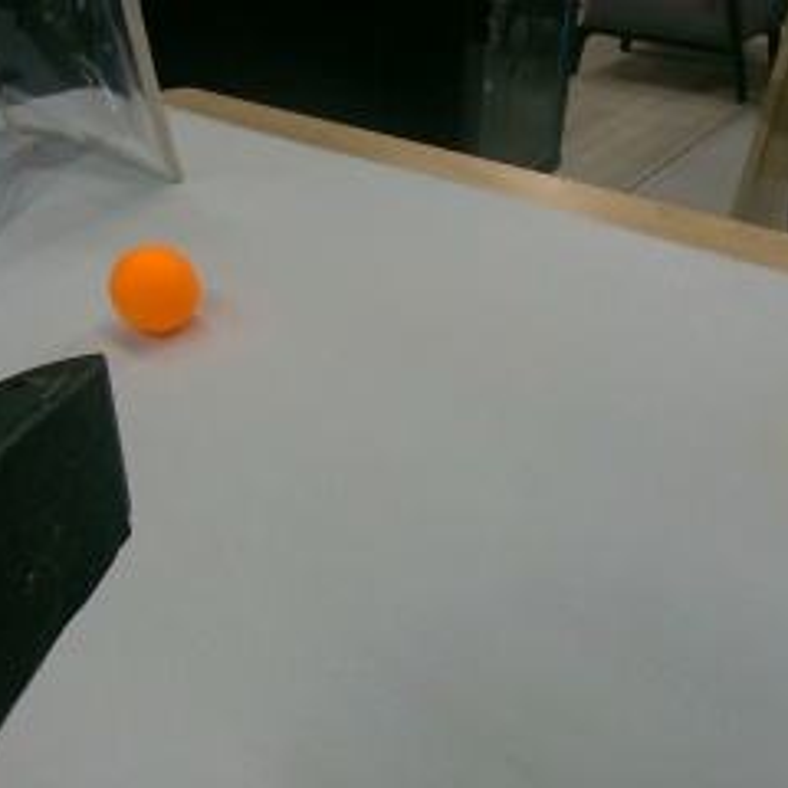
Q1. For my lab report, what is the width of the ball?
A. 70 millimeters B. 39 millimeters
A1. B. 39 millimeters

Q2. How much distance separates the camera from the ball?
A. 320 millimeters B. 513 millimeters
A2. A. 320 millimeters

